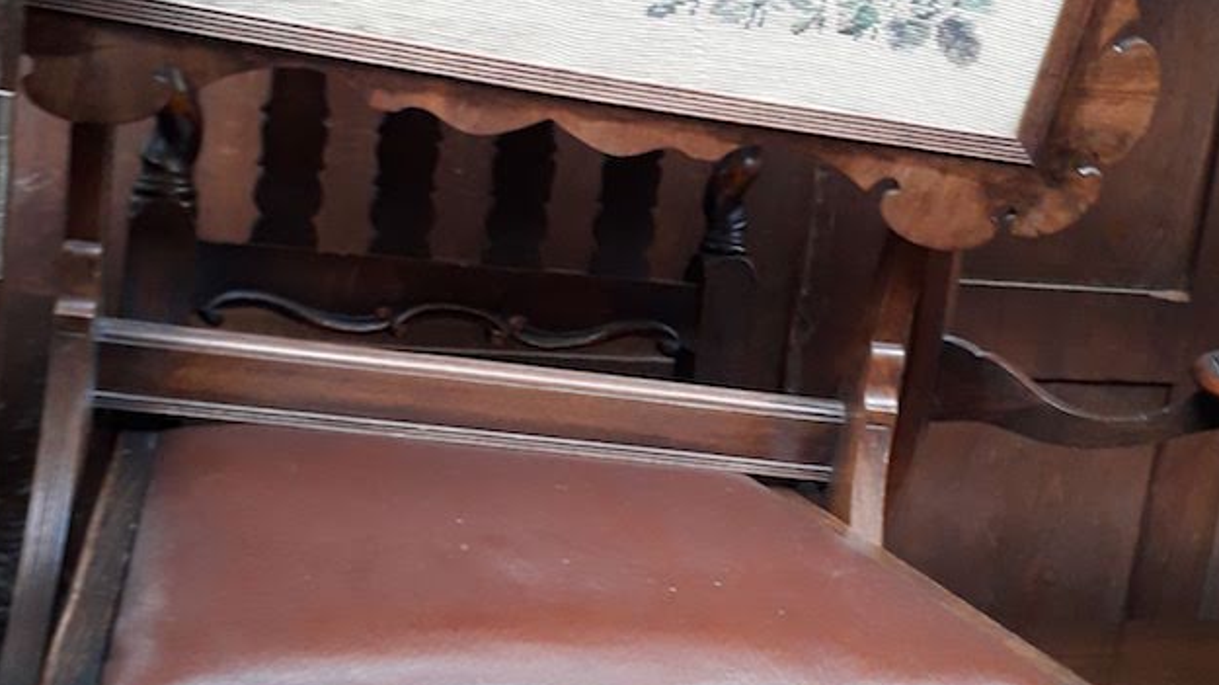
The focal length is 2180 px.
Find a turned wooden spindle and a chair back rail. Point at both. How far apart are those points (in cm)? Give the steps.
Turned wooden spindle: pixel (170, 149), depth ≈ 110.5 cm
Chair back rail: pixel (461, 397), depth ≈ 106.7 cm
Gap in the image plane ≈ 19.4 cm
Depth gap = 110.5 - 106.7 = 3.8 cm
Distance = sqrt(gap in the image plane^2 + depth gap^2) = sqrt(19.4^2 + 3.8^2) = 19.8 cm
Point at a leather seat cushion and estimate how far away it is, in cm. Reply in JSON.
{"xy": [513, 592], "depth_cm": 86.1}
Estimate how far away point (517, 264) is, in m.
1.235
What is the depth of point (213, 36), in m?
0.949
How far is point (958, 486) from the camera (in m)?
1.571
